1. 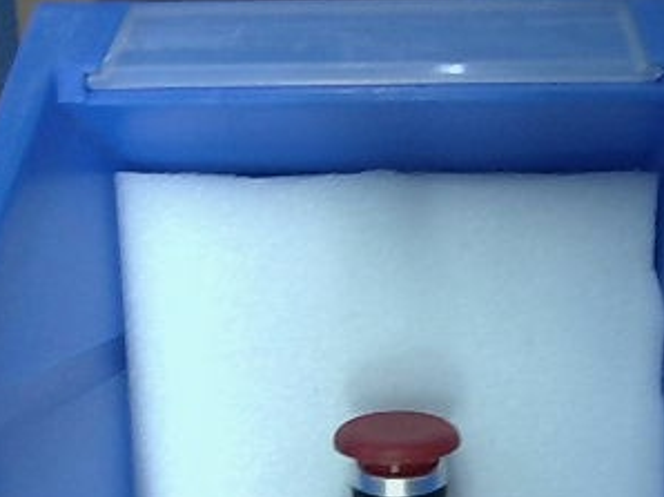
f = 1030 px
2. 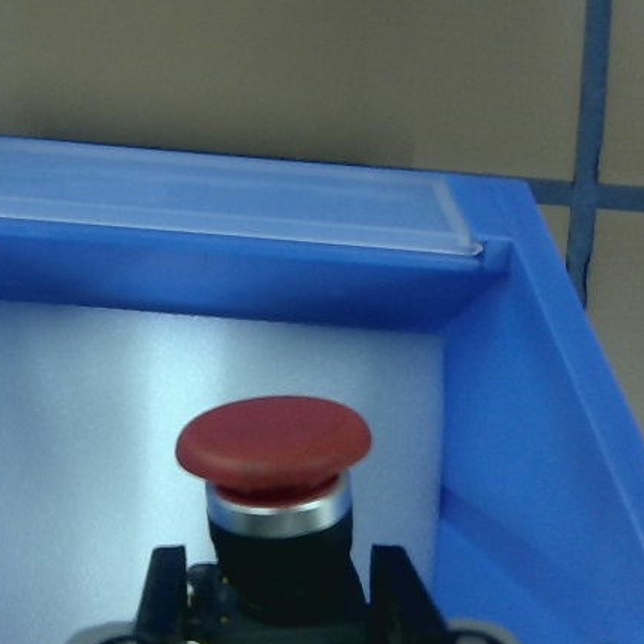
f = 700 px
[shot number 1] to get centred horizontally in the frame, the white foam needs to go left.
